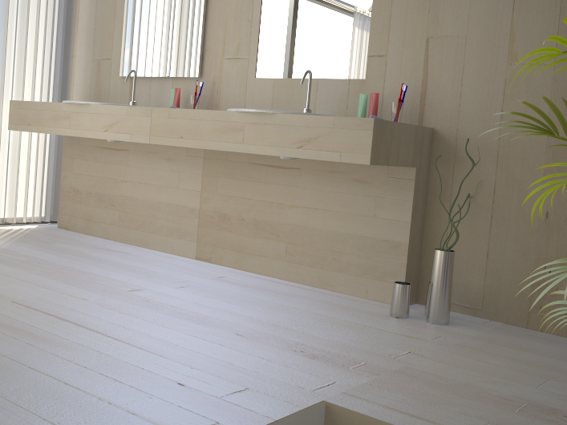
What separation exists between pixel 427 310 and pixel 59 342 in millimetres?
1438

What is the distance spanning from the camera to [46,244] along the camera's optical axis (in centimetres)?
382

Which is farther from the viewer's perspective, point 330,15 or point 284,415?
point 330,15

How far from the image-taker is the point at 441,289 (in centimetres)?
280

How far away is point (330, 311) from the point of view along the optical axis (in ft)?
9.40

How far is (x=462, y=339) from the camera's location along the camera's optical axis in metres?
2.62

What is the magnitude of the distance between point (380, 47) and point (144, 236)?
1.69 meters

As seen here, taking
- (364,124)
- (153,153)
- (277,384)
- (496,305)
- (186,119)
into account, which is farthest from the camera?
(153,153)

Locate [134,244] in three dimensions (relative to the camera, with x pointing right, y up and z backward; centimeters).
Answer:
(-86, -18, -404)

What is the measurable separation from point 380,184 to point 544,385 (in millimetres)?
1188

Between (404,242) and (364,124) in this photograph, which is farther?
(404,242)

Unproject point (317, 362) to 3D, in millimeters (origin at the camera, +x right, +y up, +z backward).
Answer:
(101, -452, -2176)

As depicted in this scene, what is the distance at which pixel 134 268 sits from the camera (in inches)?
133

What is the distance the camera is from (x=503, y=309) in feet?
9.69

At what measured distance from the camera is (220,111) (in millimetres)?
3118

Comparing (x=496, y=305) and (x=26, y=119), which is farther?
(x=26, y=119)

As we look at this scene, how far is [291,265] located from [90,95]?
1928mm

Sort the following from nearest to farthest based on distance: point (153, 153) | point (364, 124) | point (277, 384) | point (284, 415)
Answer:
point (284, 415) → point (277, 384) → point (364, 124) → point (153, 153)

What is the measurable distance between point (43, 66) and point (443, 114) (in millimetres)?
2530

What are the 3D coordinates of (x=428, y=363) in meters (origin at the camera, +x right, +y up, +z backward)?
(0.45, -0.47, -2.28)

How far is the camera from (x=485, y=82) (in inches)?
117

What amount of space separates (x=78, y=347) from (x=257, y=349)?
0.55 metres

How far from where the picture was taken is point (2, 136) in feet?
13.7
